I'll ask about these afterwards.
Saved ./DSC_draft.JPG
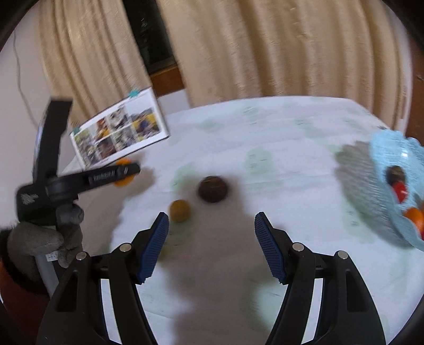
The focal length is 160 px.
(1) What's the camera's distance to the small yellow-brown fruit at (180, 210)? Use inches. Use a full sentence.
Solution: The small yellow-brown fruit at (180, 210) appears at a camera distance of 7.5 inches.
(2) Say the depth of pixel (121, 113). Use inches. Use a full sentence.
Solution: In this image, the depth of pixel (121, 113) is roughly 14.2 inches.
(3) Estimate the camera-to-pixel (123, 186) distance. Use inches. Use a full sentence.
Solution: The estimated depth of pixel (123, 186) from the camera is 11.6 inches.
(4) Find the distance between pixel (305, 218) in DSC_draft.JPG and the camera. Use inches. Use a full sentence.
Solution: Measured from the camera, pixel (305, 218) in DSC_draft.JPG is 6.0 inches away.
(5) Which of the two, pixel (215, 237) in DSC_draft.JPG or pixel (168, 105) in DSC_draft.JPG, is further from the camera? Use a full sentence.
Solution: Comparing how far pixel (215, 237) in DSC_draft.JPG and pixel (168, 105) in DSC_draft.JPG are from the camera, the farther is pixel (168, 105) in DSC_draft.JPG.
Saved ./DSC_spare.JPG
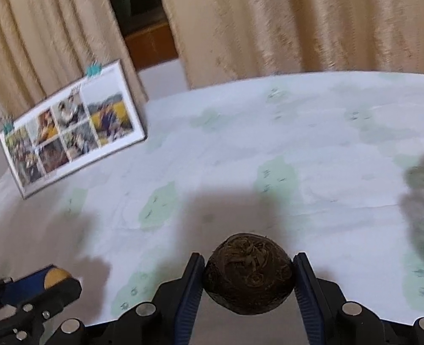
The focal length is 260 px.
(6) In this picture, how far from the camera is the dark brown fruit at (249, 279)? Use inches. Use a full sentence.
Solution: Seen from the camera, the dark brown fruit at (249, 279) lies at a depth of 3.9 inches.
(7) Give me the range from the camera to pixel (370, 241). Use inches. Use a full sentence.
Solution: Pixel (370, 241) lies at roughly 6.5 inches from the camera.
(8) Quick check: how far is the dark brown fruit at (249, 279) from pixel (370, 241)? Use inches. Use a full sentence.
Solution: The distance from the dark brown fruit at (249, 279) to pixel (370, 241) is 4.9 inches.
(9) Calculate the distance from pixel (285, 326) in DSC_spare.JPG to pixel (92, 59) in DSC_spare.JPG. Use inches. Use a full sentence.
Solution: The actual distance between pixel (285, 326) in DSC_spare.JPG and pixel (92, 59) in DSC_spare.JPG is close to 29.3 inches.
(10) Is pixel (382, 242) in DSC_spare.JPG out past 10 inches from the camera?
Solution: no
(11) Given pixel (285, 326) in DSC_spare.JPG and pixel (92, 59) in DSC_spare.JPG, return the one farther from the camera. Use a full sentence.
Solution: Looking at pixel (285, 326) in DSC_spare.JPG and pixel (92, 59) in DSC_spare.JPG, the one further back is pixel (92, 59) in DSC_spare.JPG.
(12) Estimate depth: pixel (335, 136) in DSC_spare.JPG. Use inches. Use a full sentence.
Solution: In camera coordinates, pixel (335, 136) in DSC_spare.JPG has a depth of 11.0 inches.
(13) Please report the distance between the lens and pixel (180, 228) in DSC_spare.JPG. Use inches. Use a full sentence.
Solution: Pixel (180, 228) in DSC_spare.JPG lies at roughly 9.4 inches from the camera.
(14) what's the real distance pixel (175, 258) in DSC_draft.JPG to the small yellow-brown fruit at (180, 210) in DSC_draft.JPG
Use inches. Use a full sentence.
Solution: The distance from pixel (175, 258) in DSC_draft.JPG to the small yellow-brown fruit at (180, 210) in DSC_draft.JPG is 2.3 inches.
